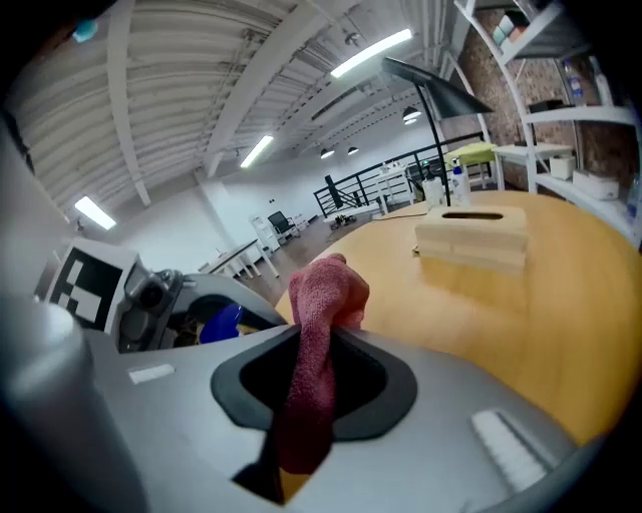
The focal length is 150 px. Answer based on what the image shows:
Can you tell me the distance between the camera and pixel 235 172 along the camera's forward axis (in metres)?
3.662

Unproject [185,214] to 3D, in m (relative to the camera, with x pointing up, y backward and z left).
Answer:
(0.872, -2.810, 3.118)

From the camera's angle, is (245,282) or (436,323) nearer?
(436,323)

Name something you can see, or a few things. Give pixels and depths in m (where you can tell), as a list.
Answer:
- box [472,240]
- cloth [318,332]: 0.089 m

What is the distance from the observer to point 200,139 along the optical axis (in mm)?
1949

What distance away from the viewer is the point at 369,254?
1.521 feet

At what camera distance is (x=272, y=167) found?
14.607 feet

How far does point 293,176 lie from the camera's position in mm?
4920

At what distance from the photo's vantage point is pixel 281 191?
15.171 feet

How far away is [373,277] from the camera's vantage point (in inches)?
14.36

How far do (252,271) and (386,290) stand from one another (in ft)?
12.486

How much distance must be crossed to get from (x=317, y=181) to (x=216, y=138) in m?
3.899

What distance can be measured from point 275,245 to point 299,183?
2491 mm

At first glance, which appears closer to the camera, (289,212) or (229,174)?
(229,174)

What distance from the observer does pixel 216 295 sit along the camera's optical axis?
0.363 ft

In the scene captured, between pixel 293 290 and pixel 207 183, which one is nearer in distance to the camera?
pixel 293 290

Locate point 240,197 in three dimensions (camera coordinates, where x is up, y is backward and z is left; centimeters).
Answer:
(149.6, -377.2, 215.9)

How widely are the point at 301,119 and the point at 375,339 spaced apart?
429.3cm
